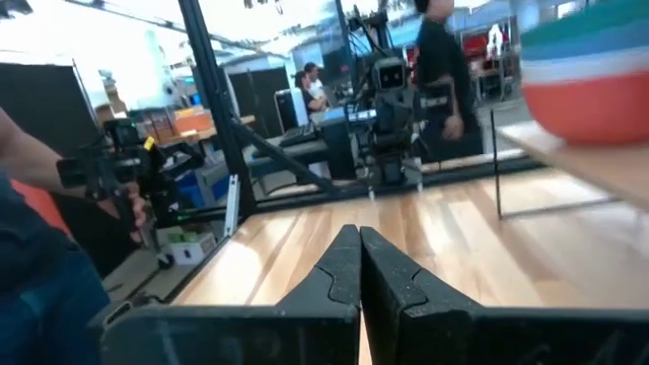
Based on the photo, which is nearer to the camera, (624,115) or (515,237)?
(624,115)

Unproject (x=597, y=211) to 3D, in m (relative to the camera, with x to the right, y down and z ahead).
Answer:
(0.402, 0.040, 0.485)

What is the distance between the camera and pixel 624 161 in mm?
287

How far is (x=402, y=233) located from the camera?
555mm

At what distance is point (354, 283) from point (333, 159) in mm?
1156

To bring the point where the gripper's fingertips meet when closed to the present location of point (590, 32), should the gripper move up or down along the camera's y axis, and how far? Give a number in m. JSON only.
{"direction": "up", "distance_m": 0.157}

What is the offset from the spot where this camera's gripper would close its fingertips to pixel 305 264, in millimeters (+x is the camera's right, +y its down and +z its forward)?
(-47, 109, 416)

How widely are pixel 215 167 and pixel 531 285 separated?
2284 mm

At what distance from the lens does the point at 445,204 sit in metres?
0.630

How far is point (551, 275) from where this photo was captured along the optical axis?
0.376m

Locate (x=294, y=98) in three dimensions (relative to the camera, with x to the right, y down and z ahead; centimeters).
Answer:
(-19.5, -48.9, 187.2)

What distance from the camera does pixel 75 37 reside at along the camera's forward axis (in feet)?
11.288

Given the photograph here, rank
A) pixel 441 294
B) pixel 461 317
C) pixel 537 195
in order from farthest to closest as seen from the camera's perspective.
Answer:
1. pixel 537 195
2. pixel 441 294
3. pixel 461 317

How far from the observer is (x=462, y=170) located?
0.751 metres

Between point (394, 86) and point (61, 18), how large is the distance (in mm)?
4282

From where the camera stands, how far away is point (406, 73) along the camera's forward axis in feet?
1.934

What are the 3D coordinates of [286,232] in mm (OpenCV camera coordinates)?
(-85, 96, 661)

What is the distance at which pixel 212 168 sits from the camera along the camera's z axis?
2.360m

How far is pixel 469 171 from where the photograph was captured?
2.432 feet

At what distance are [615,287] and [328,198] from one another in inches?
21.48

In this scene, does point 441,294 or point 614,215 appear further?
point 614,215

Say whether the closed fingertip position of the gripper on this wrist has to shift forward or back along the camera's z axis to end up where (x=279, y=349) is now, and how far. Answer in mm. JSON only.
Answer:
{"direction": "back", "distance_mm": 74}

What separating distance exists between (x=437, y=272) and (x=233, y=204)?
482 mm

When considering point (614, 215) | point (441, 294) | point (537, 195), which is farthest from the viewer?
point (537, 195)

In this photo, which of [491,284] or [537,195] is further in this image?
[537,195]

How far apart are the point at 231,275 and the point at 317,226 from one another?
194 millimetres

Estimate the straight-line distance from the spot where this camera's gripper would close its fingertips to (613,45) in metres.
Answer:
0.333
